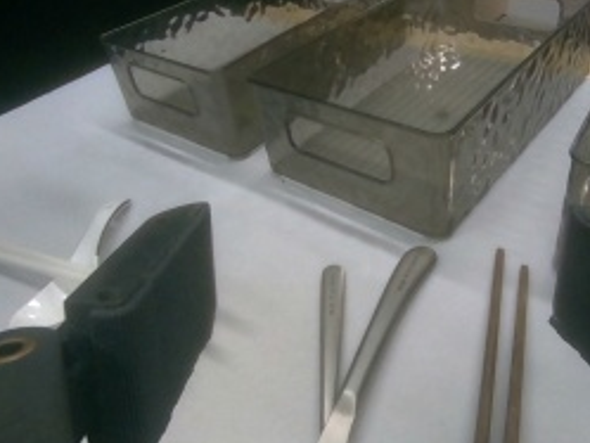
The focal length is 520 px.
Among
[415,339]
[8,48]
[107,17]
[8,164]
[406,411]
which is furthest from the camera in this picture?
[107,17]

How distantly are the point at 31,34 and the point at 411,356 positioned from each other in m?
0.603

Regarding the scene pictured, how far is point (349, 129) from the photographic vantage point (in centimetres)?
29.5

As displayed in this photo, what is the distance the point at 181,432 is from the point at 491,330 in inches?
6.12

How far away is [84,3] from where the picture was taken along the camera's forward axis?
66.1 cm

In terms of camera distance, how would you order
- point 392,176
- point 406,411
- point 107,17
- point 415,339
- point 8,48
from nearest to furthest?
1. point 406,411
2. point 415,339
3. point 392,176
4. point 8,48
5. point 107,17

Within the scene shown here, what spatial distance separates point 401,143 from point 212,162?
0.609 feet

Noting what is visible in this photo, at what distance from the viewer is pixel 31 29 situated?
628 millimetres

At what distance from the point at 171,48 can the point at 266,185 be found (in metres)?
0.206

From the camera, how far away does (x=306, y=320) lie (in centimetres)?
27.9

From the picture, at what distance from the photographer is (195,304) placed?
0.089 m

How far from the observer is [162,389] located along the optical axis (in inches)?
3.06

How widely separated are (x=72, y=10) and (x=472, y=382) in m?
0.646

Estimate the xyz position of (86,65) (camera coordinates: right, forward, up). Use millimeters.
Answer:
(-271, 688, 205)

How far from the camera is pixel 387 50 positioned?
0.447 meters

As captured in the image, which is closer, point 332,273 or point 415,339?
point 415,339

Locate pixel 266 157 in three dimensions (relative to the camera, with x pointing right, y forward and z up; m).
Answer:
(-0.021, 0.407, 0.050)

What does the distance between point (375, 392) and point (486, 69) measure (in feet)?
1.103

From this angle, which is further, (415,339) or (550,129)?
(550,129)

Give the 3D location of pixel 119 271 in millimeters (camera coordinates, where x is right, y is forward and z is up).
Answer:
(-25, 77, -7)

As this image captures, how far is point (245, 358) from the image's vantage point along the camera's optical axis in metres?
0.269

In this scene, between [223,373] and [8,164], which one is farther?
[8,164]

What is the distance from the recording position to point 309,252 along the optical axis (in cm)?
31.8
